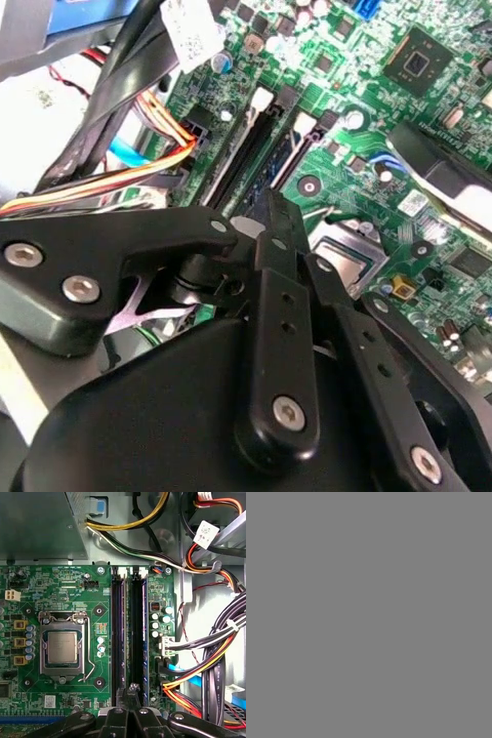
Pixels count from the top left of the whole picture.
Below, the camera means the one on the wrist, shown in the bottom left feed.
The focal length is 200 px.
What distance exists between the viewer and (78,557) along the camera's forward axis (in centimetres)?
22.1

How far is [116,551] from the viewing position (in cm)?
23.0

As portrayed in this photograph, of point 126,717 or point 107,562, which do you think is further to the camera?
point 107,562

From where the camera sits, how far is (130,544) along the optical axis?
0.761ft

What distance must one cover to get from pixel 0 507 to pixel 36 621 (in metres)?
0.114

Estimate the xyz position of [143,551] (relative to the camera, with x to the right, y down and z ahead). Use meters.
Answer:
(0.021, -0.067, 0.218)

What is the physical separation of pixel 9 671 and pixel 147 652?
143mm

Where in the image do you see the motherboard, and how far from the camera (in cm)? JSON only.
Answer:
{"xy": [3, 599], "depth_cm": 20.6}

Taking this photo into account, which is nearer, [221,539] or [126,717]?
[126,717]

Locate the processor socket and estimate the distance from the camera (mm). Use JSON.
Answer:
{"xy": [62, 647], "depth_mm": 205}

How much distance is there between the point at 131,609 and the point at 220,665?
9.7cm

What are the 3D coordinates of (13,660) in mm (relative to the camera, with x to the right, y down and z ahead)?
(-115, 48, 207)

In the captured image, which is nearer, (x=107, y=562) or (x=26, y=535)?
(x=26, y=535)

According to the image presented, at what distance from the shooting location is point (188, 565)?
0.668ft

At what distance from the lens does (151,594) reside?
8.66 inches

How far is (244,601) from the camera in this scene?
0.547 ft

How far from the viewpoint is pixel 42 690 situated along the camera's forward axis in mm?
206

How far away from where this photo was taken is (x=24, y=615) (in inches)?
8.28

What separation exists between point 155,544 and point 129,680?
0.497 feet
